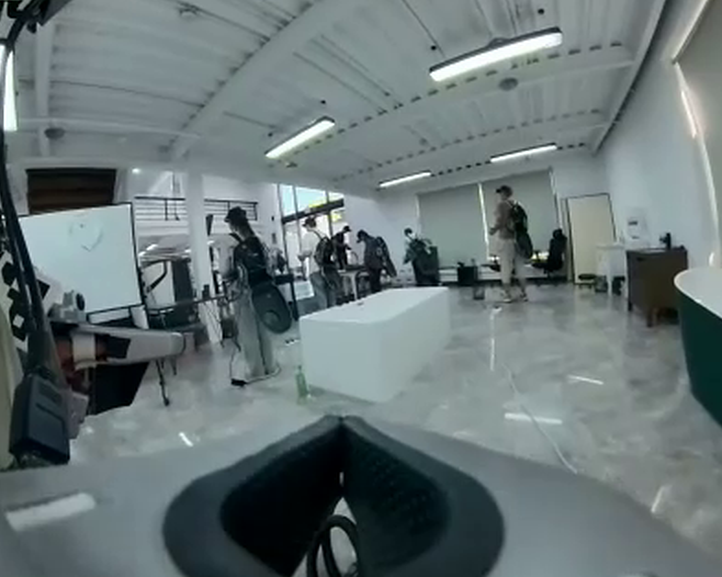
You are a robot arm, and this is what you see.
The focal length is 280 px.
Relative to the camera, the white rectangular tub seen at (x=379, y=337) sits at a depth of 1.75 metres.
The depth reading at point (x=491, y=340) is 2.73 metres.
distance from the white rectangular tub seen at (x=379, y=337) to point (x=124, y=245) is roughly 2.24 metres
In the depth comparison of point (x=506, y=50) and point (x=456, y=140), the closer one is point (x=506, y=50).
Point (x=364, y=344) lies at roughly 1.81 metres from the camera.
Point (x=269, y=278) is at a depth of 2.37 metres.
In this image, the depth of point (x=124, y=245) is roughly 1.88 metres.
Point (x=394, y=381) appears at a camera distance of 1.90 metres.
